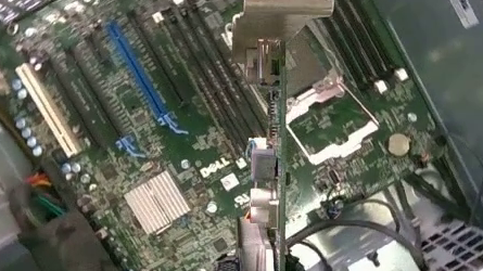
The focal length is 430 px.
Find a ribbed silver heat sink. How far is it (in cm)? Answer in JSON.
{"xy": [159, 203], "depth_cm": 37.1}
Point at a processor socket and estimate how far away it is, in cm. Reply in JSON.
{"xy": [332, 114], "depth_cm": 37.5}
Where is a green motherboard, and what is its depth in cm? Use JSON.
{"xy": [208, 168], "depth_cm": 37.6}
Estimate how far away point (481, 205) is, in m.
0.380
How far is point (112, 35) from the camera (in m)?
0.356
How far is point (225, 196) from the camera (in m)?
0.379
